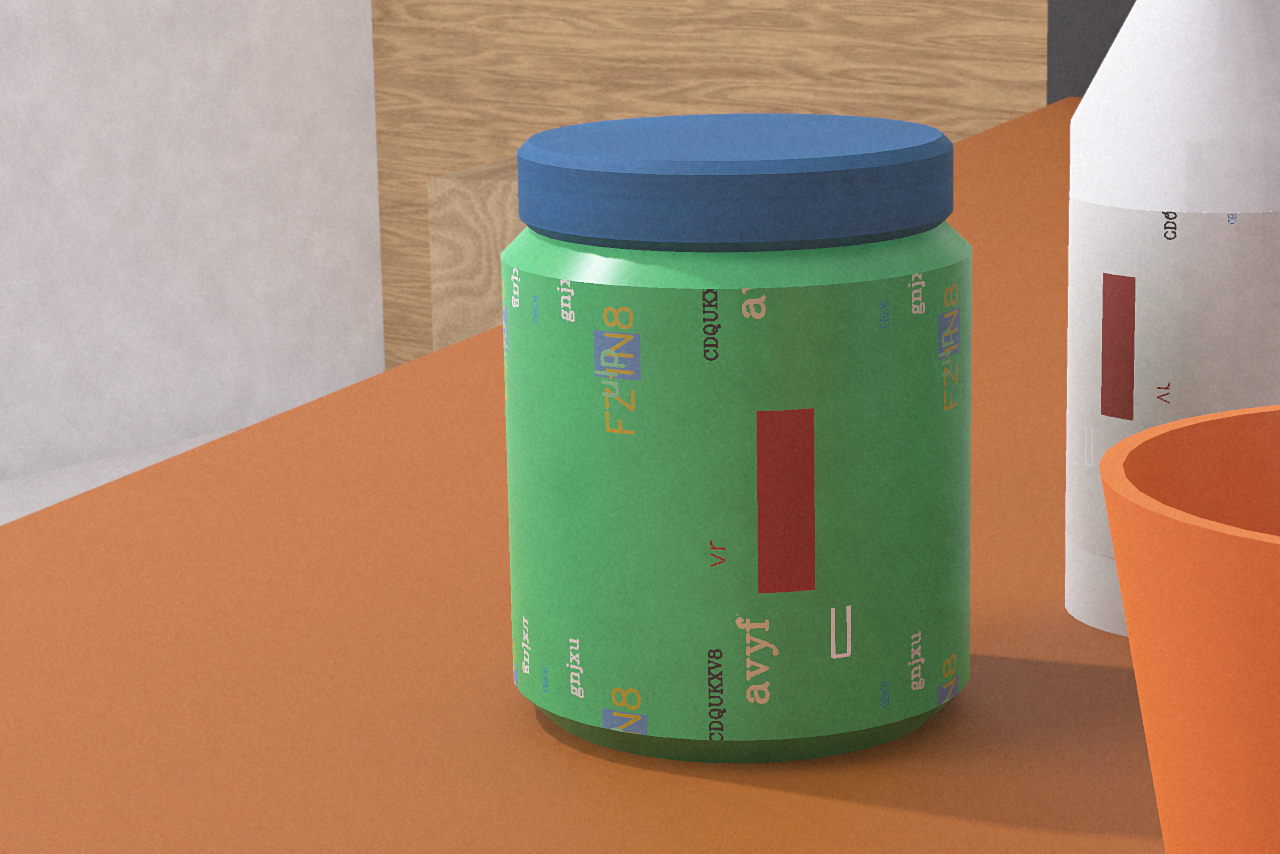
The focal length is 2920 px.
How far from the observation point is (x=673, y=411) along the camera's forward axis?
476 millimetres

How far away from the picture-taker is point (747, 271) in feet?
1.548

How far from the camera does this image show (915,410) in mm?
486

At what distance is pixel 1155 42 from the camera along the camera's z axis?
0.546 m

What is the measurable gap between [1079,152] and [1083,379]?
0.143 ft

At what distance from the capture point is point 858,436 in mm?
480

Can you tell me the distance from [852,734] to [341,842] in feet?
0.294

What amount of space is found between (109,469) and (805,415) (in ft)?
12.835

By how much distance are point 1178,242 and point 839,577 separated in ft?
0.349

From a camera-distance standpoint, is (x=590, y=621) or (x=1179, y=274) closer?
(x=590, y=621)

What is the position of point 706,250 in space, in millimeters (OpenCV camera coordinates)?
(11, -29, 474)

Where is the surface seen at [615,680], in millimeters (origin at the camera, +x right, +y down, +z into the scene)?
(-4, 43, 491)

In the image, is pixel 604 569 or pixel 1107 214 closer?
pixel 604 569

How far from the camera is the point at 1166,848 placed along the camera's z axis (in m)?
0.375

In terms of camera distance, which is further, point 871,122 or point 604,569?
point 871,122

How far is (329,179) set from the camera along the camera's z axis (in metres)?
4.655

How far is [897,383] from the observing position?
0.482m
